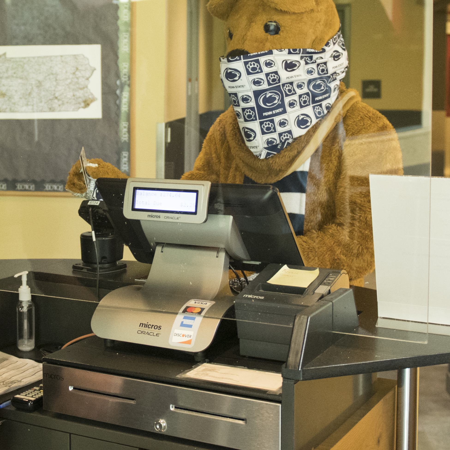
**Question:** i need the depth for the surface at (x=306, y=204)
**Answer:** The depth is 1.61 meters.

**Question:** What's the distance from my viewpoint to the printed paper on counter at (x=236, y=376)?
**Answer:** Close to 1.39 meters.

**Question:** Out of the receipt printer and the surface at (x=80, y=92), which one is the farther away?
**Answer:** Probably the surface at (x=80, y=92).

**Question:** Which of the two, the surface at (x=410, y=191) or the cable cord at (x=96, y=253), is further from the camera?
**Answer:** The cable cord at (x=96, y=253), I'd say.

**Question:** How long would a straight line from the printed paper on counter at (x=236, y=376) to the cable cord at (x=96, y=253) be?
**Answer:** Straight line: 0.49 meters.

**Question:** For this image, is the surface at (x=317, y=4) less than 2.7 meters away from the camera?
**Answer:** Yes

